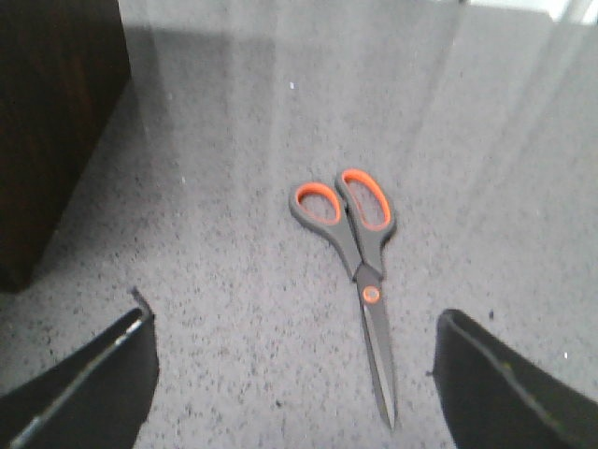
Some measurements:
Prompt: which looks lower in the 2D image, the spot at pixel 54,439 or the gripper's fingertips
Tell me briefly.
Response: The spot at pixel 54,439 is lower in the 2D image.

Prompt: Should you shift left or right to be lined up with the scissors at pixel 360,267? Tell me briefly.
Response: right

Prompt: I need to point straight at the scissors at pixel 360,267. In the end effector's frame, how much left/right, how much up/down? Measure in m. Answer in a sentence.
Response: Shift 0.042 metres to the right and 0.073 metres down.

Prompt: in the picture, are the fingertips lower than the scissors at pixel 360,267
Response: Yes.

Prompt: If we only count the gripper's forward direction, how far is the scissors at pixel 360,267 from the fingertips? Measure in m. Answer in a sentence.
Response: That'd be 0.183 metres.

